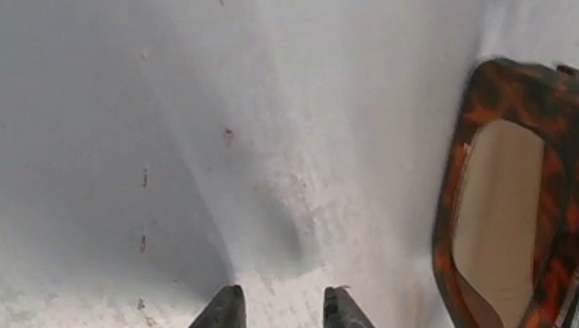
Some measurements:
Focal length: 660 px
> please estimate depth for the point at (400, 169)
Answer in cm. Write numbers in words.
Fifteen centimetres
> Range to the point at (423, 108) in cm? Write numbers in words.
Fifteen centimetres
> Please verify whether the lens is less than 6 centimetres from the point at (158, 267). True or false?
False
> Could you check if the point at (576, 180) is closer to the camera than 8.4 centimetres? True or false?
False
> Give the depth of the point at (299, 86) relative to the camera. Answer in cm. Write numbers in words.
Thirteen centimetres
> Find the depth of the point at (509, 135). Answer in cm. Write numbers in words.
Thirteen centimetres
